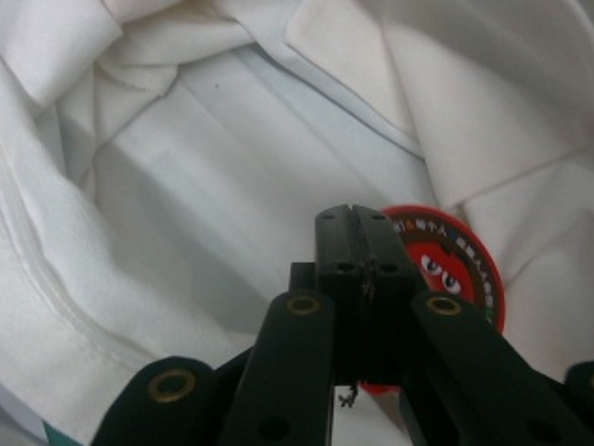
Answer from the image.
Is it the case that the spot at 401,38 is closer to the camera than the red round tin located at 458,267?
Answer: Nope
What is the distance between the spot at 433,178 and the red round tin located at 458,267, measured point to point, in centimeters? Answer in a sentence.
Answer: As the crow flies, the spot at 433,178 to the red round tin located at 458,267 is 7.2 cm.
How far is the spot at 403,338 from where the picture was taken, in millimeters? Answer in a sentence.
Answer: The camera sees the spot at 403,338 at a depth of 77 mm.
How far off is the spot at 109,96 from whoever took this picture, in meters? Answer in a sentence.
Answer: The camera is separated from the spot at 109,96 by 0.202 m.
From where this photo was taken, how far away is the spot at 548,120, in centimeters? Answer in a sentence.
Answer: The estimated depth of the spot at 548,120 from the camera is 16.8 cm.
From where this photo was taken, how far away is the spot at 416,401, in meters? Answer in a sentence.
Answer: From the viewpoint of this photo, the spot at 416,401 is 0.071 m away.
